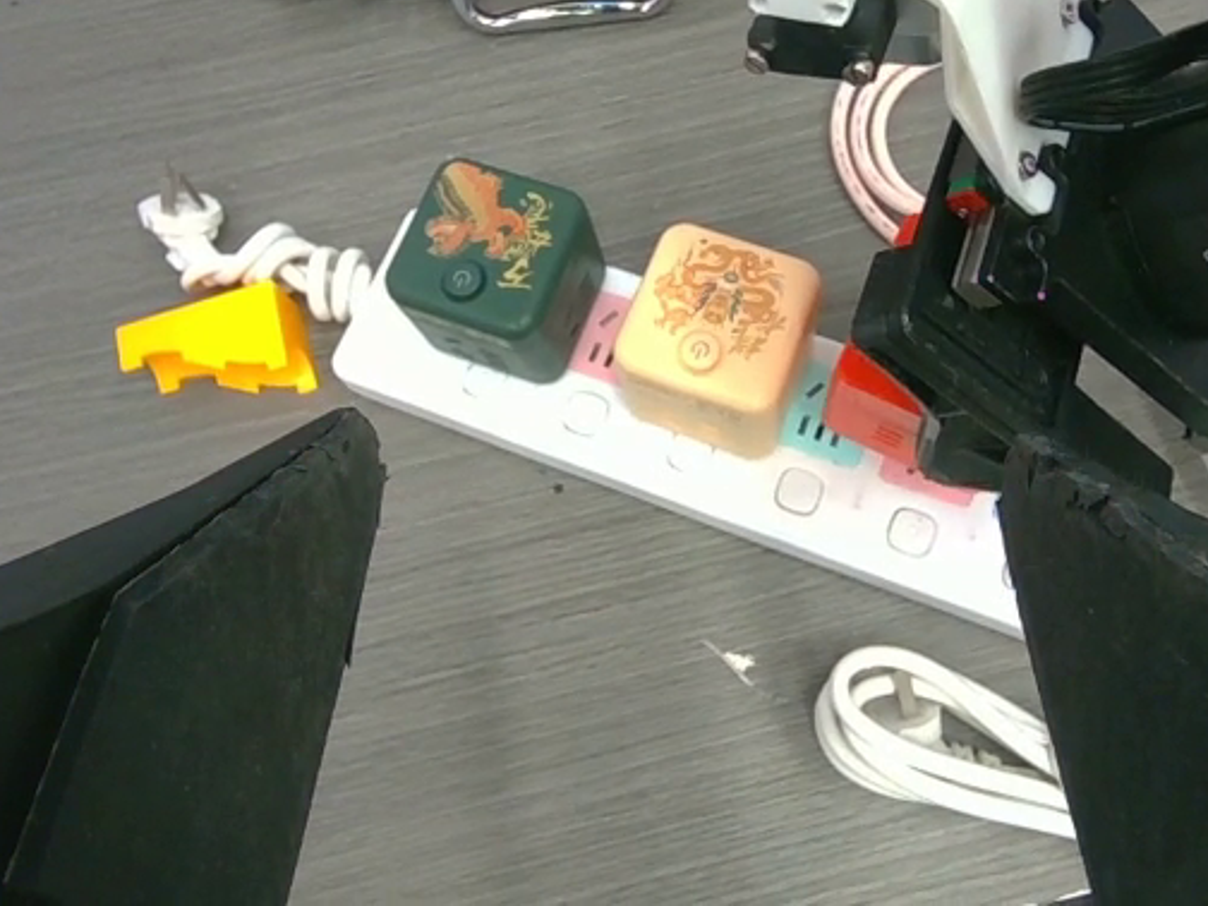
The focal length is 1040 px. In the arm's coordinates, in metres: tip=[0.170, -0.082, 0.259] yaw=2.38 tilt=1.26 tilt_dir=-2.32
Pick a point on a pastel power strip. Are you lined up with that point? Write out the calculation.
Pastel power strip: pixel (828, 504)
Spot straight below the gripper: (732, 643)
Gap right in the image ≈ 0.036 m
Gap up in the image ≈ 0.044 m
Image right, in the arm's axes = (cos(yaw), sin(yaw)) = (cos(2.38), sin(2.38)) = (-0.724, 0.690)
Image up, in the arm's axes = (-sin(yaw), cos(yaw)) = (-0.690, -0.724)
Move = gap right · image right + gap up · image up = 0.036 · (-0.724, 0.690) + 0.044 · (-0.690, -0.724) = (-0.056, -0.007) m
Target = tip + move = (0.170, -0.082) + (-0.056, -0.007) = (0.114, -0.089) m
Distance to move = √((-0.056)² + (-0.007)²) = 0.056 m
Lined up (within 0.02 m)? 0.056 ≥ 0.02, so no
